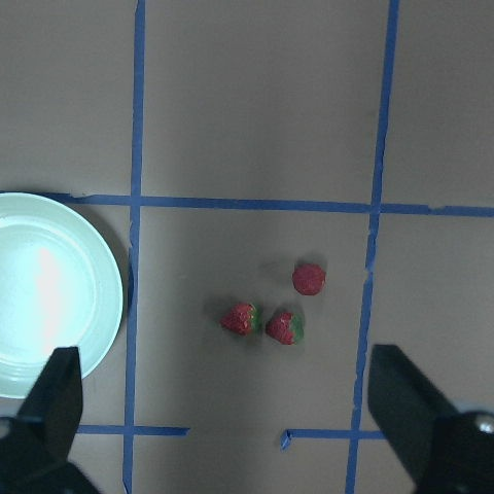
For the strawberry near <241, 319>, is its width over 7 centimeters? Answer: No
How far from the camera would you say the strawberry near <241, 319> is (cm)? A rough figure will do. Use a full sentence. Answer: From the viewpoint of this photo, the strawberry near <241, 319> is 46 centimeters away.
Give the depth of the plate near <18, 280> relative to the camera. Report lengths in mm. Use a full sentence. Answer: The plate near <18, 280> lies at roughly 471 millimeters from the camera.
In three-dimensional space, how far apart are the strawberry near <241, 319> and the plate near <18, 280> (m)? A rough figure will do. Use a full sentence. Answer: A straight line from the strawberry near <241, 319> to the plate near <18, 280> would be 0.22 meters long.
